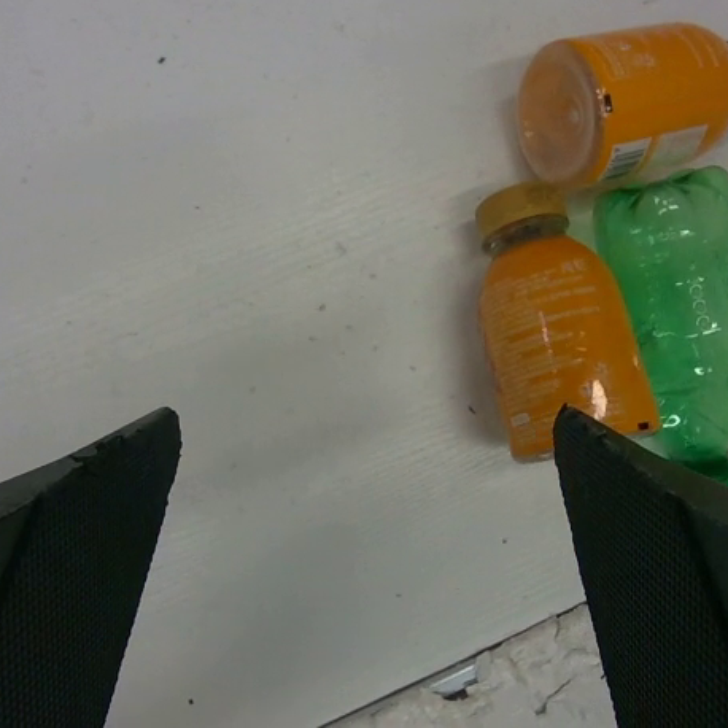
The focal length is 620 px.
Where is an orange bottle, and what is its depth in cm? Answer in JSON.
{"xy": [561, 347], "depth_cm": 24.4}
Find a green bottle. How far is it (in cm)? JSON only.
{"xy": [666, 236], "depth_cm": 26.1}
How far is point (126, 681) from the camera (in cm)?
28.4
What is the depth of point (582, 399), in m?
0.24
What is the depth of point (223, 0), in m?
0.29
